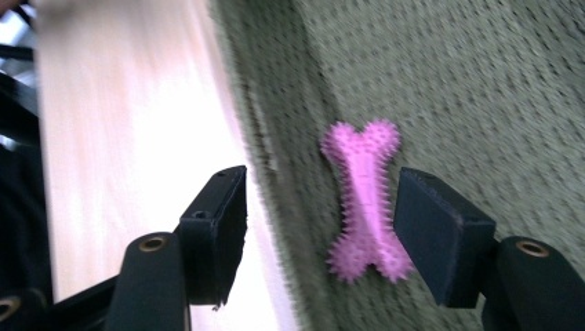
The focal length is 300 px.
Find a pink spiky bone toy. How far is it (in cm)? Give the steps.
Position in the image: (362, 197)
Edge pixels: (362, 131), (369, 263)
Size in the image = √((369 - 362)² + (263 - 131)²) = 132 px
True size ≈ 9.5 cm
Distance = focal length · true size / size in the image = 300 · 9.5 / 132 = 21.6 cm
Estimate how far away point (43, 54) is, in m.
0.359
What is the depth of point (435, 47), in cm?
26.1
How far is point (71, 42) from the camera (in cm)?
35.5
